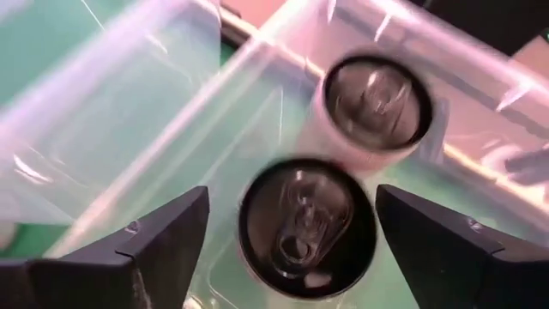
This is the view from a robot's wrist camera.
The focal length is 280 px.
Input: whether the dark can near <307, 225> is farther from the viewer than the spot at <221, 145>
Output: no
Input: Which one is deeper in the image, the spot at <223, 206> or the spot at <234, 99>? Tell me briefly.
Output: The spot at <234, 99> is deeper.
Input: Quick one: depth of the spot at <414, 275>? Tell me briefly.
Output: The camera is 8.5 cm from the spot at <414, 275>.
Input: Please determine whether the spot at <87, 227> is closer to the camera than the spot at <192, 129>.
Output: yes
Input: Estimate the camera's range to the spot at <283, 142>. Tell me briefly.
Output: I'd estimate 29.6 cm.
